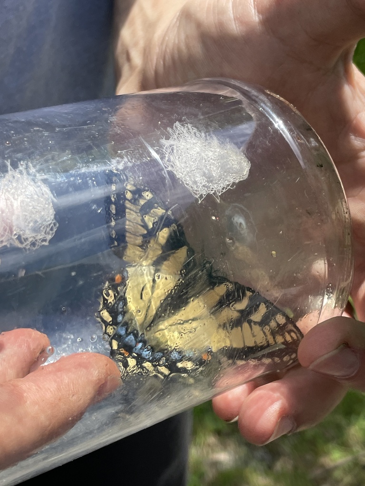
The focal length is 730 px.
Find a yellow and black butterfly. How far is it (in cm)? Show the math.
Pixel: (179, 301)
Opposite edges: (108, 210), (287, 365)
Span in the image = √((287 − 108)² + (365 − 210)²) = 237 px
Real span ≈ 7.8 cm
Distance = focal length × real span ÷ span in the image = 730 × 7.8 ÷ 237 = 24.0 cm
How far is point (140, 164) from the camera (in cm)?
24.5
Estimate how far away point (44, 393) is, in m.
0.220
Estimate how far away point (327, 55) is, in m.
0.295
